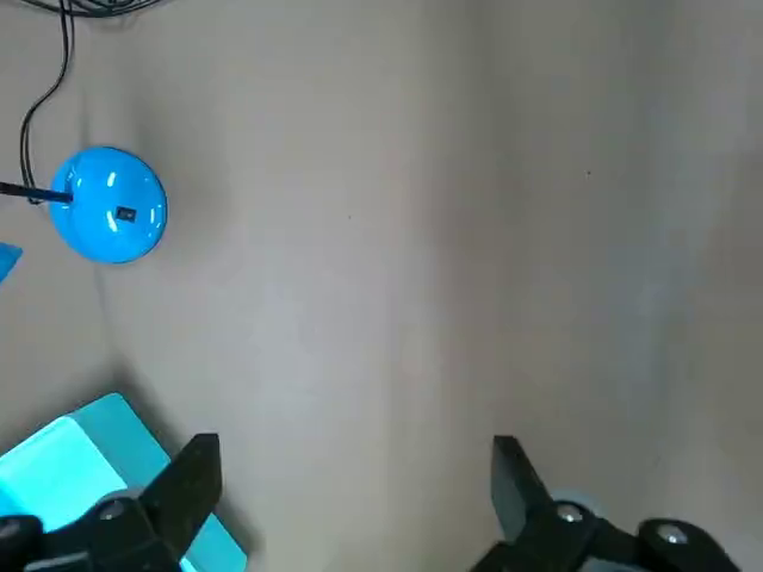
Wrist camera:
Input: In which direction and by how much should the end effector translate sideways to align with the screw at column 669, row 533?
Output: right by 0.065 metres
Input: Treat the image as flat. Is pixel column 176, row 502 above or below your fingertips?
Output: below
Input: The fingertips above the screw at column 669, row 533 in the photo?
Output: yes
